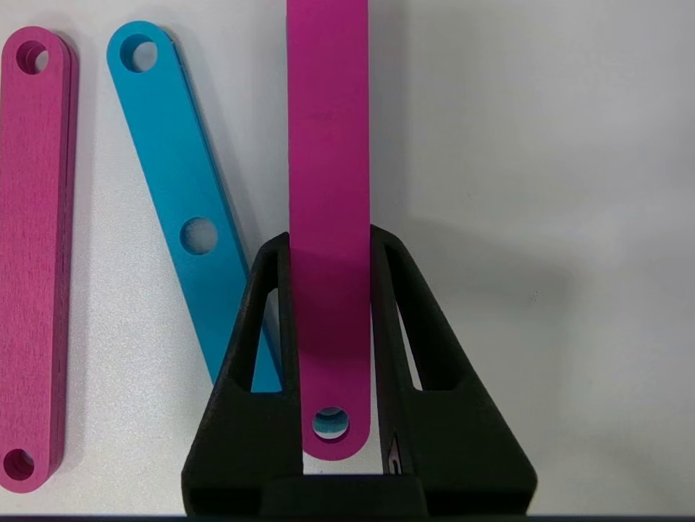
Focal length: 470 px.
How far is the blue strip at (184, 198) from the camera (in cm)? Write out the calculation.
True size: about 1.9 cm
Endpoints: (155, 208), (223, 185)
Size in pixels = sqrt((223 - 155)^2 + (208 - 185)^2) = 72 px
Distance = focal length * true size / size in pixels = 470 * 1.9 / 72 = 12.4 cm
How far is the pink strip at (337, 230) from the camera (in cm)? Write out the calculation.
True size: about 1.9 cm
Endpoints: (289, 231), (370, 230)
Size in pixels = sqrt((370 - 289)^2 + (231 - 230)^2) = 81 px
Distance = focal length * true size / size in pixels = 470 * 1.9 / 81 = 11.0 cm
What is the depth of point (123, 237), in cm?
13.3
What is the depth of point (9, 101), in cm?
12.6
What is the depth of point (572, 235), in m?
0.125
